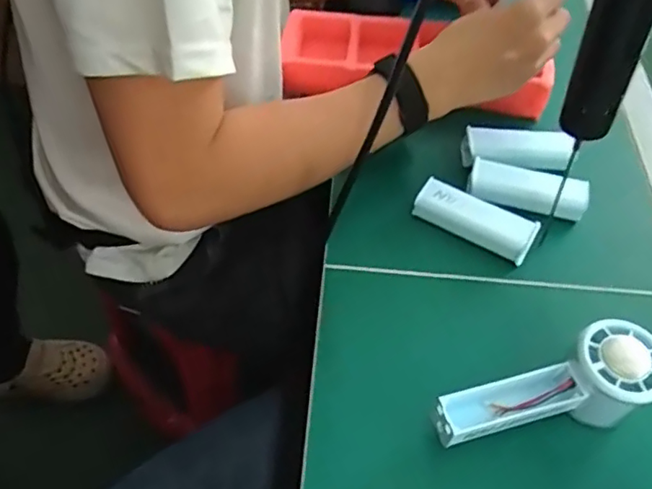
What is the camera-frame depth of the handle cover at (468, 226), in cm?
49.0
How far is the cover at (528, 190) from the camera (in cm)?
50.7
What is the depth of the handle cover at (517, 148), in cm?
53.6
